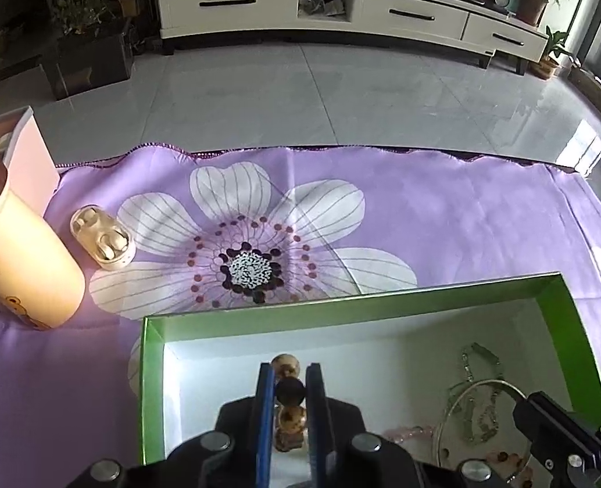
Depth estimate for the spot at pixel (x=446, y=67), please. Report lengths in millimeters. ~1579 millimeters.
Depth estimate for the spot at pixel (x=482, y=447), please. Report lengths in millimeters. ~199 millimeters.
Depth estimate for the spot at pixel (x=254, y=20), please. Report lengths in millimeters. ~1351 millimeters.
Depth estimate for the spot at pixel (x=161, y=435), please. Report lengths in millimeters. ~158 millimeters.
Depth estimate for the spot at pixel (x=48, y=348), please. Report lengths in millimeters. ~219 millimeters.
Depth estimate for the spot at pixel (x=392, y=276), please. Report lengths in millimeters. ~283 millimeters.
